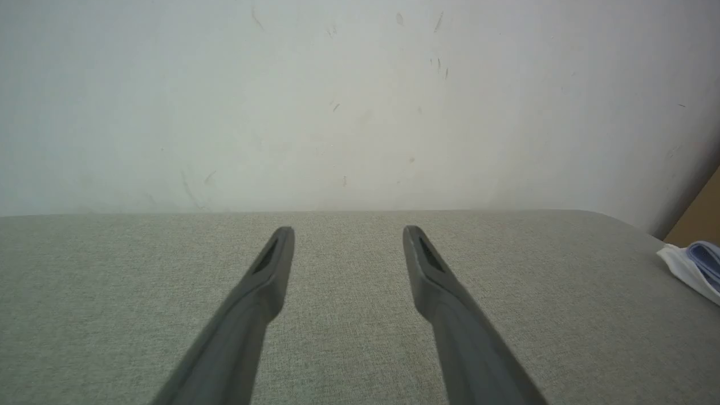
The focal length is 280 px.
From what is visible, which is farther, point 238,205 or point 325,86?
point 238,205

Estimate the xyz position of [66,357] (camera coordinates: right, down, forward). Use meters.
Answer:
(-0.181, 0.096, 0.163)

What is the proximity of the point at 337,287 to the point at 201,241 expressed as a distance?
153 millimetres

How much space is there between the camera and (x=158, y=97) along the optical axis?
0.382 meters

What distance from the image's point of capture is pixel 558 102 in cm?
53.8

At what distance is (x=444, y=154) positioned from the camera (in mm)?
538

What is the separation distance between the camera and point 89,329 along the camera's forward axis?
18.2 centimetres

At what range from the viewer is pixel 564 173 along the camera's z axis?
637mm

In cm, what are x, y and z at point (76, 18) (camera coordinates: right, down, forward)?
(-35.1, -22.8, 31.5)

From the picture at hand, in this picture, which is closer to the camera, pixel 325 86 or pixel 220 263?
pixel 220 263

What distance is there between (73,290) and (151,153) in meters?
0.270

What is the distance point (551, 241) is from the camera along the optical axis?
357 millimetres

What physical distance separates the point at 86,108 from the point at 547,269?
619 mm

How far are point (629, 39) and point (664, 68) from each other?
0.144m

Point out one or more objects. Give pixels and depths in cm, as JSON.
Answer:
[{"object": "white wall", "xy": [361, 99], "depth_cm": 44.8}]

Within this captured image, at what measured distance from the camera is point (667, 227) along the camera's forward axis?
0.867 meters

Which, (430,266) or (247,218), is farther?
(247,218)

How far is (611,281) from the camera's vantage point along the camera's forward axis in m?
0.293
